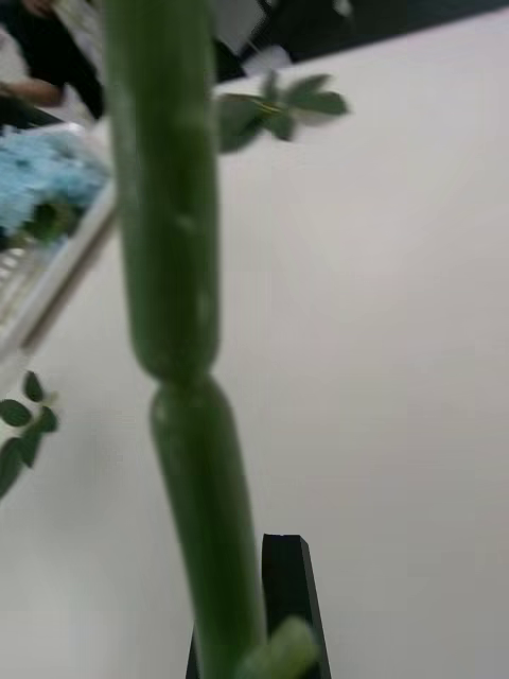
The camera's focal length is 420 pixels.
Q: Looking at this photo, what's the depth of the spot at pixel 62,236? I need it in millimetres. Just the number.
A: 716
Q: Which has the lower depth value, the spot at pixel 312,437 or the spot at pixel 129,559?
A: spot at pixel 312,437
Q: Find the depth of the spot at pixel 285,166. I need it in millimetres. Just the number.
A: 440
